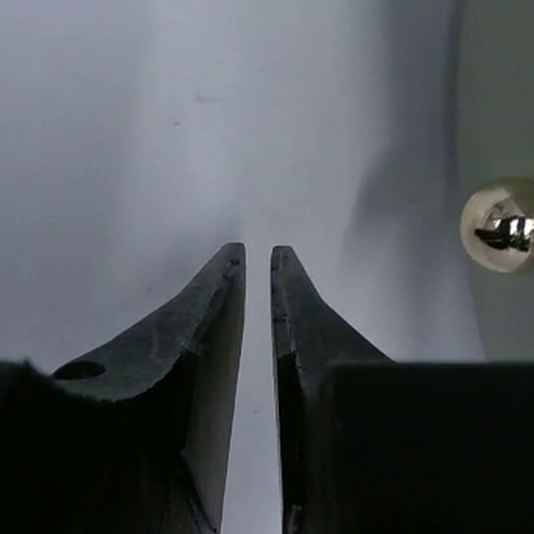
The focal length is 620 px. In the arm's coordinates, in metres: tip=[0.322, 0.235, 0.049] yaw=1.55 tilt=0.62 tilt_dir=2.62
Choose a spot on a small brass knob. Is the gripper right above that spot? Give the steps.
Small brass knob: at (511, 227)
Where the gripper would land: (223, 209)
Gap right in the image: about 0.052 m
Gap up in the image: about 0.012 m, after correcting for the viewing angle (in raw pixels, the point is below the landing spot)
Image right, in the arm's axes = (cos(yaw), sin(yaw)) = (cos(1.55), sin(1.55)) = (0.021, 1.000)
Image up, in the arm's axes = (-sin(yaw), cos(yaw)) = (-1.000, 0.021)
Move = gap right * image right + gap up * image up = 0.052 * (0.021, 1.000) + 0.012 * (-1.000, 0.021) = (-0.011, 0.052) m
Target = tip + move = (0.322, 0.235) + (-0.011, 0.052) = (0.311, 0.287) m
Length of the move = sqrt((-0.011)^2 + 0.052^2) = 0.053 m
Lined up (within 0.02 m)? 0.053 >= 0.02, so no
